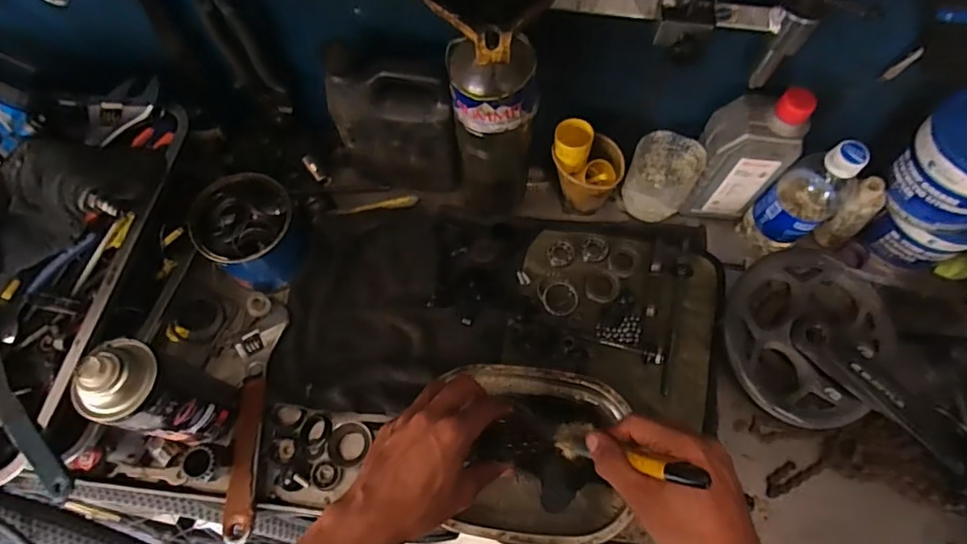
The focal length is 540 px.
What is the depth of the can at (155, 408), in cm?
46.9
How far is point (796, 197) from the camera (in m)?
0.533
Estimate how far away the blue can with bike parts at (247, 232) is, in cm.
58.2
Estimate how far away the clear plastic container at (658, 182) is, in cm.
60.0
